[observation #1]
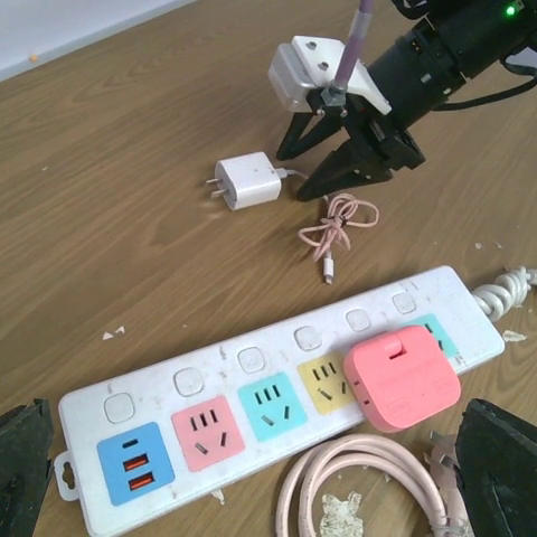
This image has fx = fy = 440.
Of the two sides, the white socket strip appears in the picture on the left.
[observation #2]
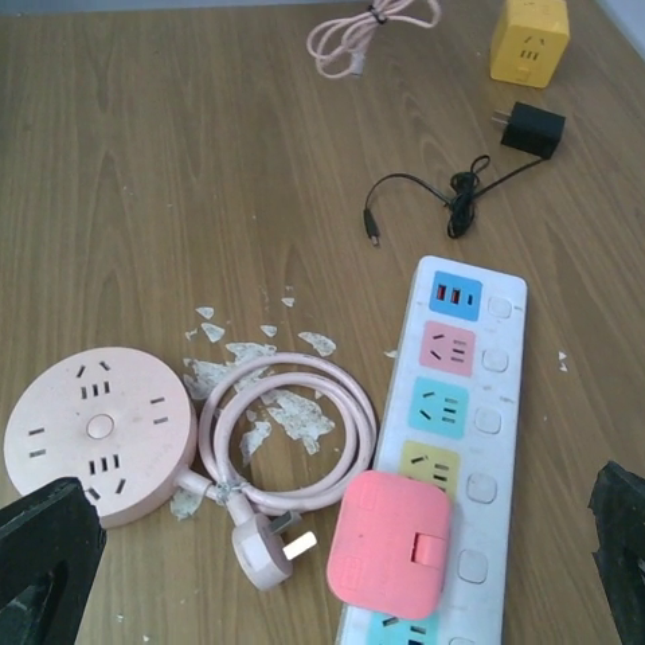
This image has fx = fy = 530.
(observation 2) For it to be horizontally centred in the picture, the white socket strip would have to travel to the left.
